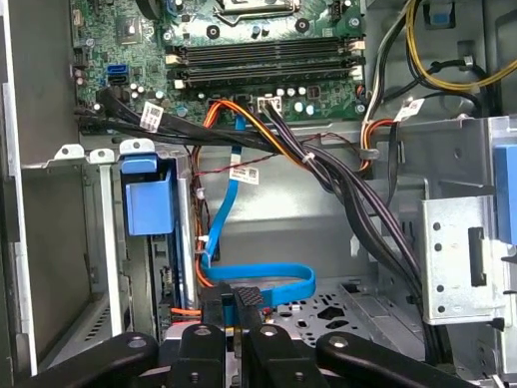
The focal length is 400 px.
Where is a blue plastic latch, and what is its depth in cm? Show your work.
Pixel: (508, 156)
Edges: (509, 145), (509, 242)
Apparent size = 242 - 145 = 97 px
Real size ≈ 4.5 cm
Depth = focal length * real size / apparent size = 400 * 4.5 / 97 = 18.6 cm
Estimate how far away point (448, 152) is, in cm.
22.2
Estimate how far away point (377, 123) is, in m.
0.31
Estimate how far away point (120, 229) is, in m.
0.20
